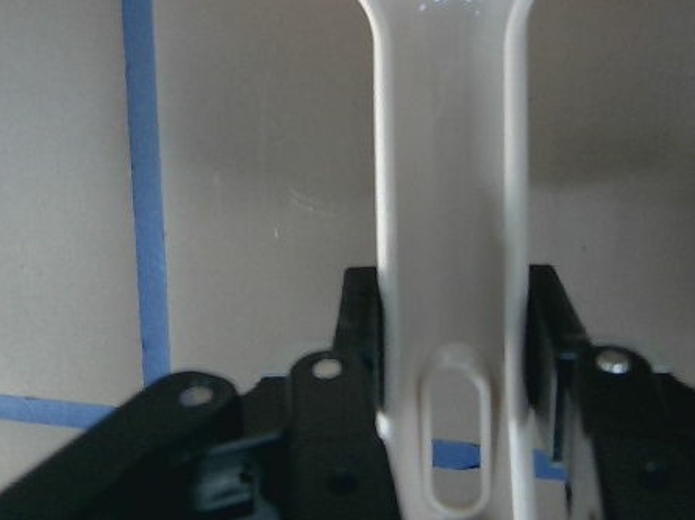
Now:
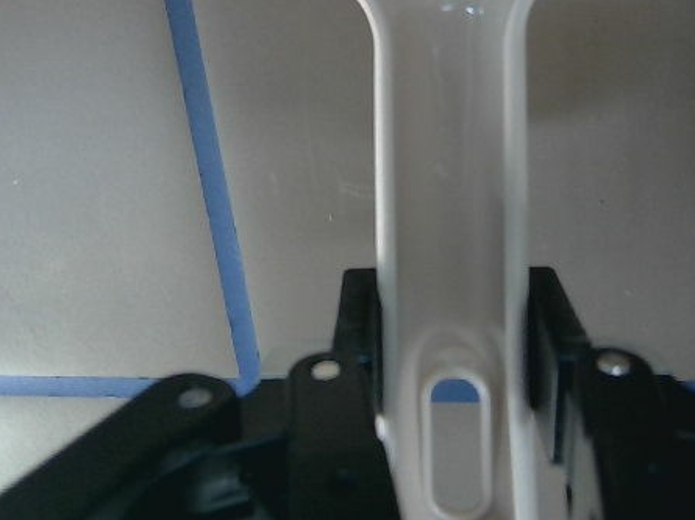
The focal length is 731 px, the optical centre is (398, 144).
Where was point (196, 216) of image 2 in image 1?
[120, 214]
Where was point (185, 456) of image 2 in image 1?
on the gripper
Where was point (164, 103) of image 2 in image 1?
[102, 80]
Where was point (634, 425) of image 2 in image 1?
on the gripper
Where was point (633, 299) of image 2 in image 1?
hidden
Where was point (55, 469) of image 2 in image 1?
on the gripper
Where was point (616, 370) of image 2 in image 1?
on the gripper
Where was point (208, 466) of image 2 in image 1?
on the gripper
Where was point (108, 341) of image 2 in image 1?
out of view
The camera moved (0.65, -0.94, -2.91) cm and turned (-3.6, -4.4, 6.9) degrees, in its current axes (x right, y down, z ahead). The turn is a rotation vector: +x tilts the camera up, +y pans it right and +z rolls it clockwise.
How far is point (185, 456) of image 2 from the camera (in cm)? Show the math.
In image 1: it moves with the camera, so can't triangulate
Depth by eye ≈ 9.7 cm
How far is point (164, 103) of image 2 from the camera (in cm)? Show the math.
In image 1: (102, 80)
Lens distortion: small
Without the rotation = (102, 80) rotated by (3.6, 4.4, -6.9) degrees = (156, 68)
Disparity in y = 68 - 103 = -35 px
Pixels from centre = 68 - 144 = -76 px
Depth = (focal length * move down - pixels from centre * move ahead) / disparity = (731 * (-0.94) - (-76) * (-2.91)) / (-35) = (-687.14 - 221.16) / (-35) = -908.3 / (-35) = 26.0 cm
